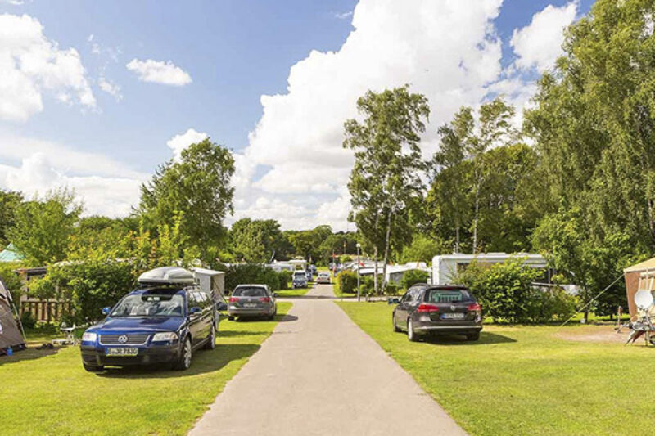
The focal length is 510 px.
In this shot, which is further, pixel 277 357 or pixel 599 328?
pixel 599 328

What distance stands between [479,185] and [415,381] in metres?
34.1

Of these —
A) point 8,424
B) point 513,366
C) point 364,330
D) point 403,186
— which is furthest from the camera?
point 403,186

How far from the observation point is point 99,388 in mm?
7770

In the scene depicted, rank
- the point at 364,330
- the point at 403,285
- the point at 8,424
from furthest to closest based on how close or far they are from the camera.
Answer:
the point at 403,285 → the point at 364,330 → the point at 8,424

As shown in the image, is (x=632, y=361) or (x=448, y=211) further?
(x=448, y=211)

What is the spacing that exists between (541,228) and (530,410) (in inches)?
1245

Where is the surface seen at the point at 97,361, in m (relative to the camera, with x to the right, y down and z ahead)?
(-3.96, 2.48, 8.78)

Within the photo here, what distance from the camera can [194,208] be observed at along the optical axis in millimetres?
37312

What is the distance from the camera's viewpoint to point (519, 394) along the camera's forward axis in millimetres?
7156

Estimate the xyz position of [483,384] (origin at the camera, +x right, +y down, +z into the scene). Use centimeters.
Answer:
(242, 257, 790)

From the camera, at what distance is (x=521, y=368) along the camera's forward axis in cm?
927

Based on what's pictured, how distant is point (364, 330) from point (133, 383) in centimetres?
937

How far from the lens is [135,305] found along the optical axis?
10.4 m

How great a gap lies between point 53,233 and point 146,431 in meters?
28.3

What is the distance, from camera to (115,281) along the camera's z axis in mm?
15156

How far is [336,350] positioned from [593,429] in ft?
22.7

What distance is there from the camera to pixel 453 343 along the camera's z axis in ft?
43.5

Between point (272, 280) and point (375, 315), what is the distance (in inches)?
901

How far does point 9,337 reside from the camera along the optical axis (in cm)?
1179

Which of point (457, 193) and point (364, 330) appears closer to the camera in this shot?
point (364, 330)

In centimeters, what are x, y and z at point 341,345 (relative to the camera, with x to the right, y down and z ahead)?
(34, 317, 1266)

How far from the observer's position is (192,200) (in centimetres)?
3734
